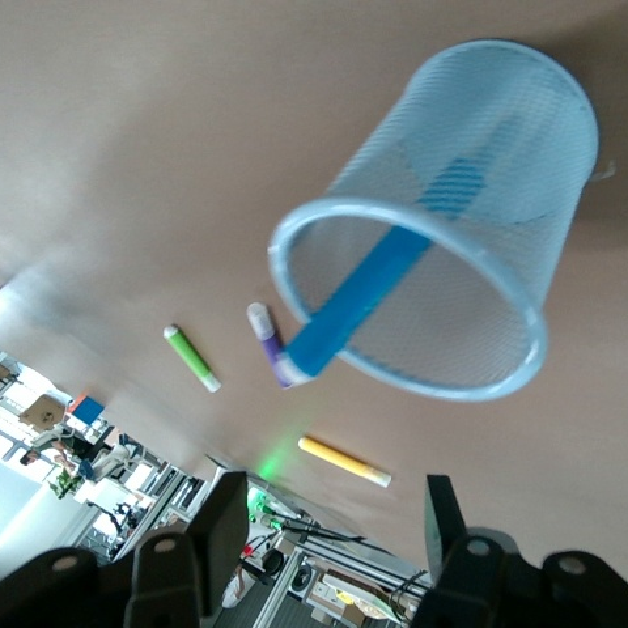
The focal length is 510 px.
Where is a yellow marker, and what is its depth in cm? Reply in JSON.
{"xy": [310, 445], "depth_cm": 67.4}
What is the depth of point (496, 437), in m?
0.425
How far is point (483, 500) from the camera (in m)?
0.559
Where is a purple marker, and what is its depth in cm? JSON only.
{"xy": [258, 313], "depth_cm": 42.3}
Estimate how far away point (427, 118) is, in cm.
16.0
